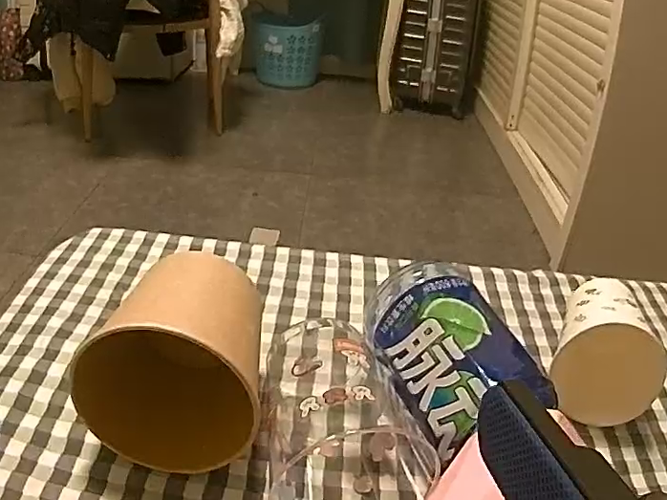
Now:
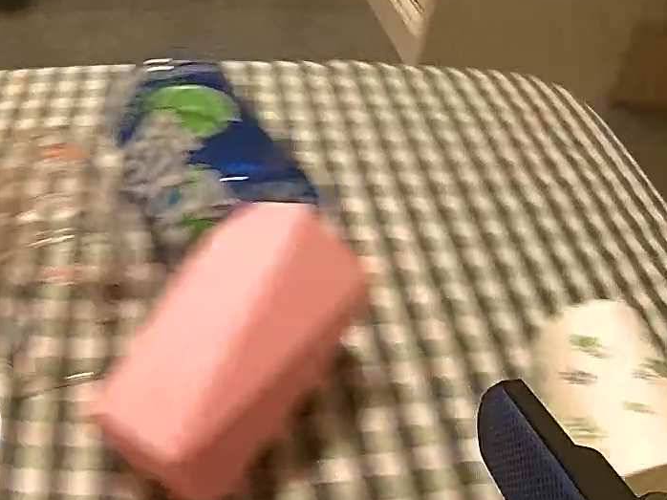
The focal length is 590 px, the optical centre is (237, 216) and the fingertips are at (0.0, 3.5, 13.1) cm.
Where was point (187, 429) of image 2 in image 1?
out of view
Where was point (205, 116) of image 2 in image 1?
[468, 328]
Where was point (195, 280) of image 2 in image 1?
[472, 470]
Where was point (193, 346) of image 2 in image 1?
out of view
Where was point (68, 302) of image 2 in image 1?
[326, 472]
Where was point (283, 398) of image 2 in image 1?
out of view
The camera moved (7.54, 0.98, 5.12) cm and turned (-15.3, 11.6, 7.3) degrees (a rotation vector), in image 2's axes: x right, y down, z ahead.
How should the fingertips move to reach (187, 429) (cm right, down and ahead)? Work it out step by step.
Match in image 1: out of view, so can't triangulate
Depth by eye ≈ 16.4 cm
Right of the camera ≈ -1.4 cm
Down from the camera ≈ 6.2 cm
From the fingertips = (right, down, depth) - fingertips = (-1.4, 6.2, 16.4) - (0.0, 3.5, 13.1) = (-1.4, 2.7, 3.3) cm
Would closing now pinch that exact spot? no
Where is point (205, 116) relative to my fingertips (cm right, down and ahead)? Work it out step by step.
Match in image 1: (468, 328)
Lens distortion: too large to triangulate
Depth by eye ≈ 25.0 cm
Right of the camera = (x - centre x) · depth / focal length = (205 - 237) · 25.0 / 590 = -1.4 cm
Down from the camera = (y - centre y) · depth / focal length = (116 - 216) · 25.0 / 590 = -4.2 cm
From the fingertips = (right, down, depth) - fingertips = (-1.4, -4.2, 25.0) - (0.0, 3.5, 13.1) = (-1.4, -7.7, 11.9) cm
Would closing now pinch that exact spot? no
